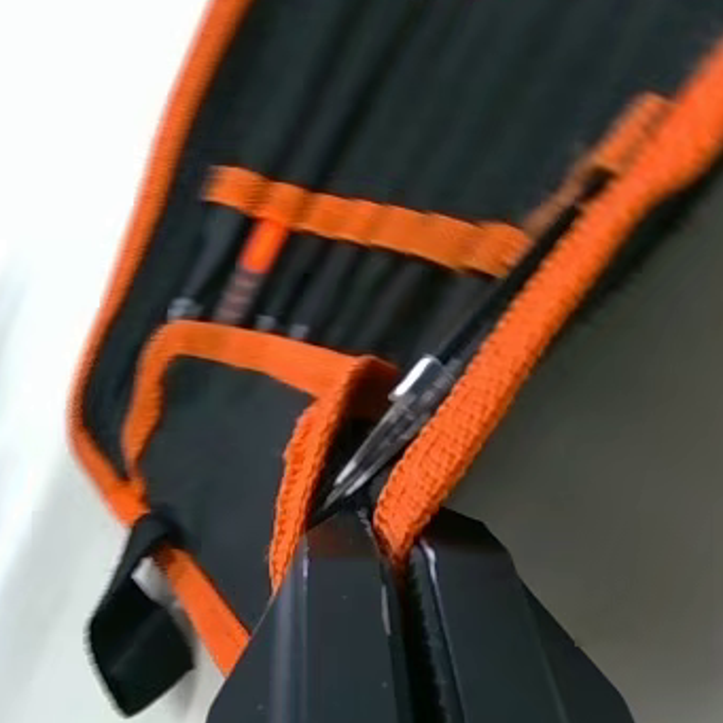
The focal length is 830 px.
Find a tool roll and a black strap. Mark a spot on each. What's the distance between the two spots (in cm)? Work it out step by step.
Tool roll: at (410, 164), depth ≈ 17.1 cm
Black strap: at (140, 651), depth ≈ 18.4 cm
Gap in the image plane ≈ 11.9 cm
Depth gap = 18.4 - 17.1 = 1.3 cm
Distance = sqrt(gap in the image plane^2 + depth gap^2) = sqrt(11.9^2 + 1.3^2) = 12.0 cm
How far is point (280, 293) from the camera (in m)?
0.194
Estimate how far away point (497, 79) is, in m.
0.158
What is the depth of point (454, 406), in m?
0.087
